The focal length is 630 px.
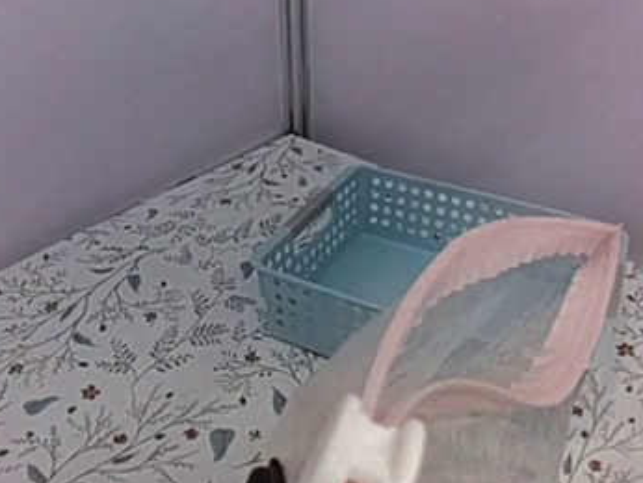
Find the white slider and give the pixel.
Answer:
[365, 459]

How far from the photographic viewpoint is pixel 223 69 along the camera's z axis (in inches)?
32.63

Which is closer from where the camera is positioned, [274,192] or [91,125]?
[91,125]

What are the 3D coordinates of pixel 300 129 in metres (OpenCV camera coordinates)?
(-0.033, -0.174, 0.972)

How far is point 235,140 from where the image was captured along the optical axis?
0.892 metres

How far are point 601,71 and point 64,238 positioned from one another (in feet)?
2.162

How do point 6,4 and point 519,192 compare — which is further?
point 519,192

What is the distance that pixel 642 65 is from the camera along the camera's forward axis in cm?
62.4

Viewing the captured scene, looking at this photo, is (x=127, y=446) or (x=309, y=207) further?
(x=309, y=207)

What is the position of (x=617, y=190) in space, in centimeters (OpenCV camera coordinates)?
(35.6, -5.4, 70.5)

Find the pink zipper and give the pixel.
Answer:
(539, 355)

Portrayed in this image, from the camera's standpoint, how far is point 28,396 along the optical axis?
0.495 metres

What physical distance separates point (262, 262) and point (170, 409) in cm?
14.5

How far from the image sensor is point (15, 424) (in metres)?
0.467

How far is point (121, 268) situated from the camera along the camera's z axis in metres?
0.652

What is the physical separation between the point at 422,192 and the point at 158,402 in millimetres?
337

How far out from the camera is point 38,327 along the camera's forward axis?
0.569 meters

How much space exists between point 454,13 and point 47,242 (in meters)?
0.568

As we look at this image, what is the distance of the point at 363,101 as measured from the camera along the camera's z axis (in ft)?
2.915
